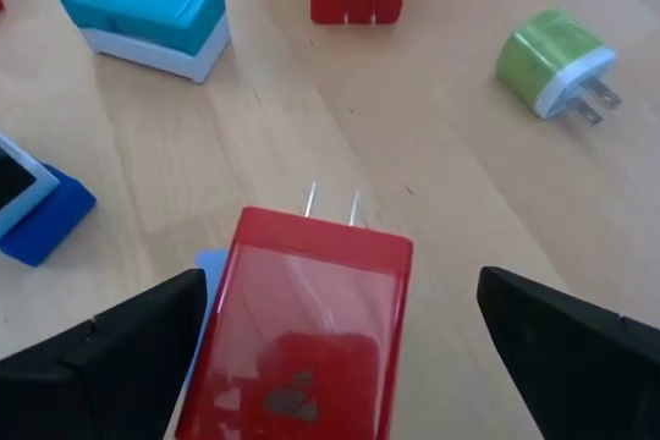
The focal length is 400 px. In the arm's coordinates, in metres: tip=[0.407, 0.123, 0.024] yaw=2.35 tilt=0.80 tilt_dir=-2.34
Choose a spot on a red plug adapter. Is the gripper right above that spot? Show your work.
Red plug adapter: at (293, 379)
Going straight down, the gripper lands at: (350, 287)
Gap right in the image ≈ -0.013 m
Gap up in the image ≈ -0.025 m
Image right, in the arm's axes = (cos(yaw), sin(yaw)) = (cos(2.35), sin(2.35)) = (-0.703, 0.711)
Image up, in the arm's axes = (-sin(yaw), cos(yaw)) = (-0.711, -0.703)
Move = gap right × image right + gap up × image up = -0.013 × (-0.703, 0.711) + (-0.025) × (-0.711, -0.703) = (0.027, 0.008) m
Goal = tip + move = (0.407, 0.123) + (0.027, 0.008) = (0.434, 0.131) m
Distance to move = √(0.027² + 0.008²) = 0.028 m
Lined up (within 0.02 m)? 0.028 ≥ 0.02, so no
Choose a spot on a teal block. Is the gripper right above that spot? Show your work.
Teal block: at (174, 23)
Going straight down, the gripper lands at: (350, 287)
Gap right in the image ≈ -0.066 m
Gap up in the image ≈ 0.111 m
Image right, in the arm's axes = (cos(yaw), sin(yaw)) = (cos(2.35), sin(2.35)) = (-0.703, 0.711)
Image up, in the arm's axes = (-sin(yaw), cos(yaw)) = (-0.711, -0.703)
Move = gap right × image right + gap up × image up = -0.066 × (-0.703, 0.711) + 0.111 × (-0.711, -0.703) = (-0.033, -0.125) m
Goal = tip + move = (0.407, 0.123) + (-0.033, -0.125) = (0.374, -0.002) m
Distance to move = √((-0.033)² + (-0.125)²) = 0.129 m
Lined up (within 0.02 m)? 0.129 ≥ 0.02, so no
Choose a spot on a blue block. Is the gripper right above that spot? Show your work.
Blue block: at (33, 238)
Going straight down, the gripper lands at: (350, 287)
Gap right in the image ≈ -0.112 m
Gap up in the image ≈ 0.025 m
Image right, in the arm's axes = (cos(yaw), sin(yaw)) = (cos(2.35), sin(2.35)) = (-0.703, 0.711)
Image up, in the arm's axes = (-sin(yaw), cos(yaw)) = (-0.711, -0.703)
Move = gap right × image right + gap up × image up = -0.112 × (-0.703, 0.711) + 0.025 × (-0.711, -0.703) = (0.061, -0.097) m
Goal = tip + move = (0.407, 0.123) + (0.061, -0.097) = (0.468, 0.026) m
Distance to move = √(0.061² + (-0.097)²) = 0.115 m
Lined up (within 0.02 m)? 0.115 ≥ 0.02, so no
